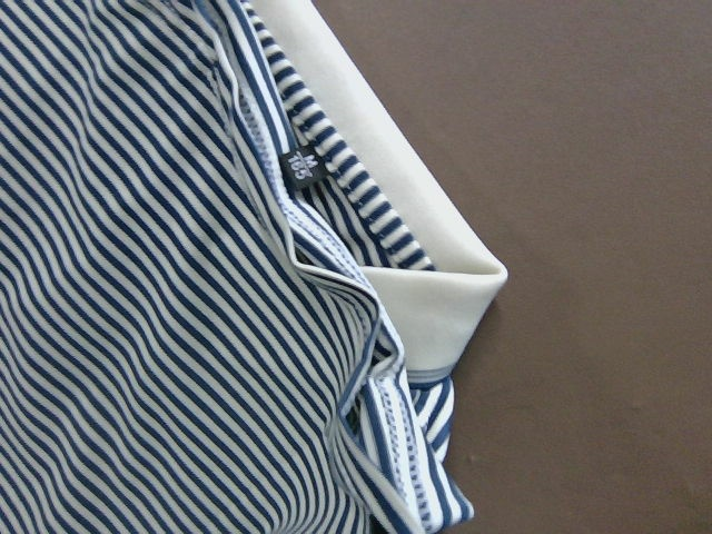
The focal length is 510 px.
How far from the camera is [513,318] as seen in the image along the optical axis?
0.655 ft

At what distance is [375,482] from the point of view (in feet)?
0.575

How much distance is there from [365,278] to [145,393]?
0.107 m

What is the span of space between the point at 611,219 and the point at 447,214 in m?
0.061

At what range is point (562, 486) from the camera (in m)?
0.202

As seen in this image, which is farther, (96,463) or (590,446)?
(96,463)

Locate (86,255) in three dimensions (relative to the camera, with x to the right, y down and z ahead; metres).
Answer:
(-0.110, -0.004, 0.208)

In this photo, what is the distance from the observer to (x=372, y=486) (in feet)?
0.581

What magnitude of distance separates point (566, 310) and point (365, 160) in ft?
0.316

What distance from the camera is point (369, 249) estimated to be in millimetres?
198

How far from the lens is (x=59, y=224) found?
0.698ft

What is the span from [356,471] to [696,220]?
0.508 feet

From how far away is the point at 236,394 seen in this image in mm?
205

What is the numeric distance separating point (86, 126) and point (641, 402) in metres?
0.244

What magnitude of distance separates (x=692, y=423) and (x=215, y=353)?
0.612ft

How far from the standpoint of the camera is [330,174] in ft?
0.646

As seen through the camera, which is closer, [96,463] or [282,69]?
[282,69]

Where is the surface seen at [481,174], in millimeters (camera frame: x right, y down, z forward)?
(48, -35, 198)

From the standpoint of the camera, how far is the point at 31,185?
8.48 inches

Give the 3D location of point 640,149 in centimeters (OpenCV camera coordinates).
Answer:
(10.5, -4.3, 19.1)

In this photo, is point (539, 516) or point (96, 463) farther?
point (96, 463)
